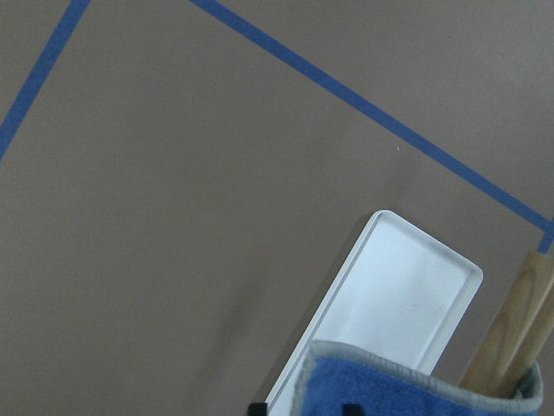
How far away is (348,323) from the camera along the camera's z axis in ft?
1.031

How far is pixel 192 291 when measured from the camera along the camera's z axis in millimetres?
292

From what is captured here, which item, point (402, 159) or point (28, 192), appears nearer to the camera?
point (28, 192)

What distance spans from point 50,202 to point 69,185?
0.056 feet

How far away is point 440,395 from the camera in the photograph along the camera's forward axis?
161 mm

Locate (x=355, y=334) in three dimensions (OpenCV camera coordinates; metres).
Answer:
(0.061, 0.098, 0.316)

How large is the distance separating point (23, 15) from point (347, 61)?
0.724 ft

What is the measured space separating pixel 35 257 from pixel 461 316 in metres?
0.327

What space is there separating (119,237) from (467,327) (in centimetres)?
28.4

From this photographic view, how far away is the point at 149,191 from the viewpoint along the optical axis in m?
0.282

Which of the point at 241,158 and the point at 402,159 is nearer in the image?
the point at 241,158

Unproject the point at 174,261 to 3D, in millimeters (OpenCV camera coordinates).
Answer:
(-74, 36, 288)

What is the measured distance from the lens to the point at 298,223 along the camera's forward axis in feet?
0.992

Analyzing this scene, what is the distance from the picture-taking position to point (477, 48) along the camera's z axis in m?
0.317

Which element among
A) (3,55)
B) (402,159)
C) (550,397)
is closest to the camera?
(3,55)

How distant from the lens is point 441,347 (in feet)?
1.085

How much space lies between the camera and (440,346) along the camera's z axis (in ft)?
1.084

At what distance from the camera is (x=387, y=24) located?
11.90 inches

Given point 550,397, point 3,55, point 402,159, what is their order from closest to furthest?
point 3,55, point 402,159, point 550,397

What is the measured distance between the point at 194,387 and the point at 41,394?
0.105 m

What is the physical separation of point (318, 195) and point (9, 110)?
0.218 m

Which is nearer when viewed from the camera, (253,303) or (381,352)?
(253,303)

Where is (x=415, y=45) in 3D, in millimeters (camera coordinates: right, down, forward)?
(106, -126, 308)
